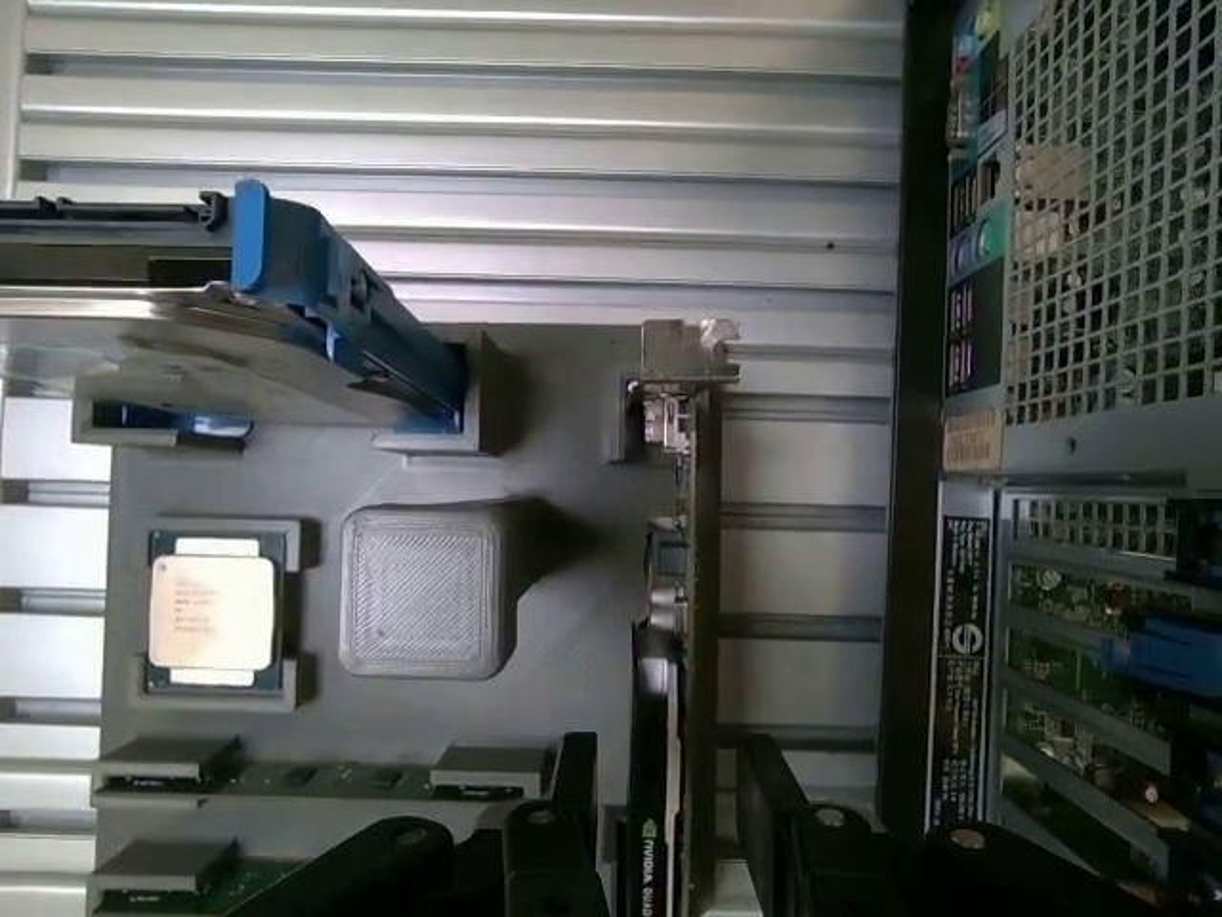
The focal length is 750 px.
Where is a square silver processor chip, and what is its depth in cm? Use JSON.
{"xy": [210, 602], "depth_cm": 25.2}
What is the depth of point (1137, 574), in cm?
17.6
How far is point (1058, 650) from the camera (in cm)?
24.3
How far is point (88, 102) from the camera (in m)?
0.28
